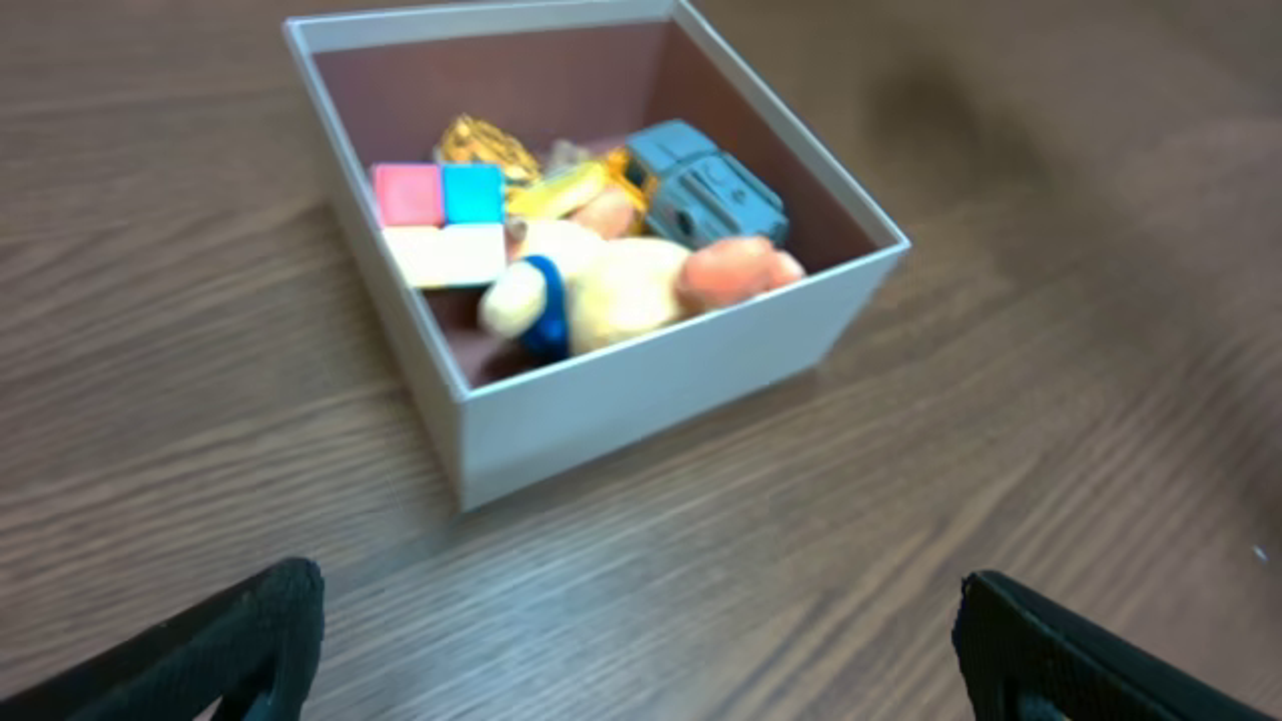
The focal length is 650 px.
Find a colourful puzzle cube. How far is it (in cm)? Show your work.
Position in the image: (407, 181)
Edges: (408, 165), (408, 225)
Size in pixels = 225 - 165 = 60 px
Actual size ~ 2.3 cm
Distance = focal length * actual size / size in pixels = 650 * 2.3 / 60 = 24.9 cm
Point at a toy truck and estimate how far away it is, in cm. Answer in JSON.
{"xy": [706, 201], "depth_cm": 28.5}
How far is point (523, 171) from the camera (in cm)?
31.9
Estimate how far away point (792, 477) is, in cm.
29.8
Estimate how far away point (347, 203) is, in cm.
25.7
